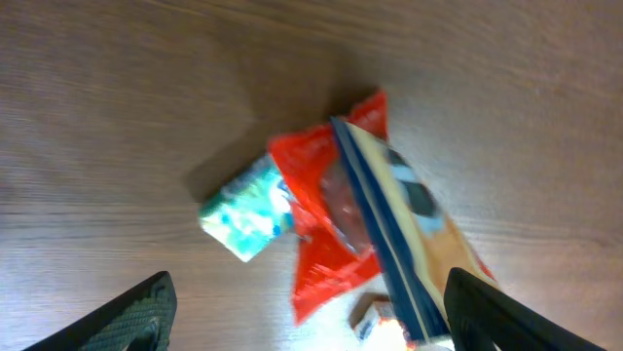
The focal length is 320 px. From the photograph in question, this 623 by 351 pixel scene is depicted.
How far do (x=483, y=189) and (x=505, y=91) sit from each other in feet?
0.323

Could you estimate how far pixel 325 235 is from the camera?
229 mm

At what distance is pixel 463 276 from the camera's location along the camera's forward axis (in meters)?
0.086

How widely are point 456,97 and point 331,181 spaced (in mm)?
142

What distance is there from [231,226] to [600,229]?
0.465 metres

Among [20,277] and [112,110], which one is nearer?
[112,110]

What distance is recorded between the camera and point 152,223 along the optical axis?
24.3 cm

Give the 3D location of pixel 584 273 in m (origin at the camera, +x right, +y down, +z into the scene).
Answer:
(0.387, 0.138, 0.445)

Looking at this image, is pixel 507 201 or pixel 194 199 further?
pixel 507 201

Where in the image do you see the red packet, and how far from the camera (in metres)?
[326,229], 0.222 metres

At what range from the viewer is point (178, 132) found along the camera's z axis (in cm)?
21.7

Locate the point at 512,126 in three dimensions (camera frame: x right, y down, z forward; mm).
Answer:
(185, -46, 290)

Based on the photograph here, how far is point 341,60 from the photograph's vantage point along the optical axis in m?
0.224

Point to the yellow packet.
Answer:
(414, 229)

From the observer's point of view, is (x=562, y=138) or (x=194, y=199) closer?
(x=194, y=199)

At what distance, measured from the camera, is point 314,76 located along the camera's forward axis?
22.4 centimetres

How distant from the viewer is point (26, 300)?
0.244 meters

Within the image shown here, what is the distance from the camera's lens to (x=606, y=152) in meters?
0.341

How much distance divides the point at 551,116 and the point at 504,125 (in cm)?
5.3
